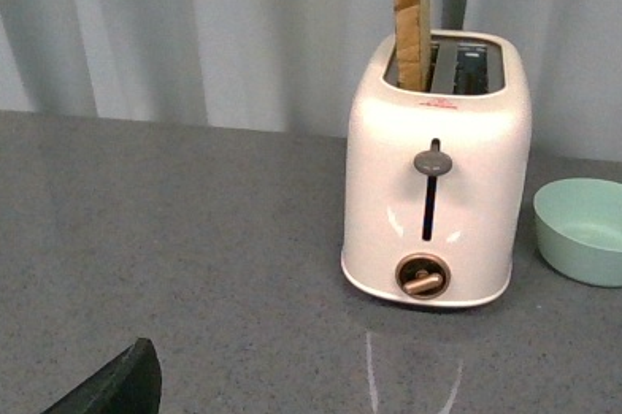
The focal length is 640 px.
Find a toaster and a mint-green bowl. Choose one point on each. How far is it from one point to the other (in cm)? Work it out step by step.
Toaster: pixel (437, 156), depth ≈ 39.2 cm
Mint-green bowl: pixel (606, 232), depth ≈ 58.5 cm
Difference across the image ≈ 19.0 cm
Depth difference = 58.5 − 39.2 = 19.3 cm
Straight-line distance = √(difference across the image² + depth difference²) = √(19.0² + 19.3²) = 27.1 cm
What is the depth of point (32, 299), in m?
0.499
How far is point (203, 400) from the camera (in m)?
0.410
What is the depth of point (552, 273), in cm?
53.5
